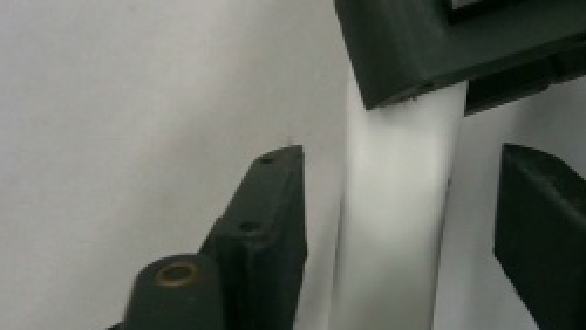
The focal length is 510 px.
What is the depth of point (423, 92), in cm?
8.6
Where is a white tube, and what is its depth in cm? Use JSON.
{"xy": [404, 134], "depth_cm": 9.5}
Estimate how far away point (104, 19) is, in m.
0.160
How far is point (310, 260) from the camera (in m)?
0.150
